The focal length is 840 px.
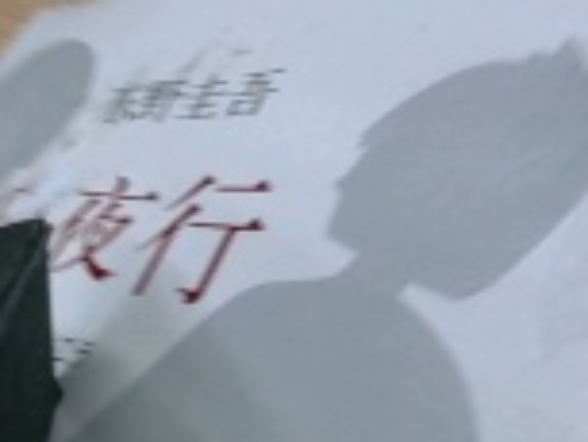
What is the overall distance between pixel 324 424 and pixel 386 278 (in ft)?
0.056

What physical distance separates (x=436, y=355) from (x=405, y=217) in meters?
0.018

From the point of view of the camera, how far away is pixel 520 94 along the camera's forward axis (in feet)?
0.318

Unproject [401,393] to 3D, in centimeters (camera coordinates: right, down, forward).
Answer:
(1.0, 1.6, 8.0)

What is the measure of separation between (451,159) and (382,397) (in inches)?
1.15

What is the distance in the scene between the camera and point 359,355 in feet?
0.279

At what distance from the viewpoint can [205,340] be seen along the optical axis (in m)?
0.095

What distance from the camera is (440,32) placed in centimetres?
11.5

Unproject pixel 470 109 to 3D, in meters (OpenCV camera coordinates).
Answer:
(0.020, -0.013, 0.099)

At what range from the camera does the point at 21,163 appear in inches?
6.45

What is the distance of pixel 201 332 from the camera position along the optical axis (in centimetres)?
9.6

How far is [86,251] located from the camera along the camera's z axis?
127mm

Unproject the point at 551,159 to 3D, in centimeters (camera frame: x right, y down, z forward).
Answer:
(2.6, -0.6, 9.0)

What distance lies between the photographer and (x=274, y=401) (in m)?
0.086

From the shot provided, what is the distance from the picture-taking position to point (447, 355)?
8.1 centimetres
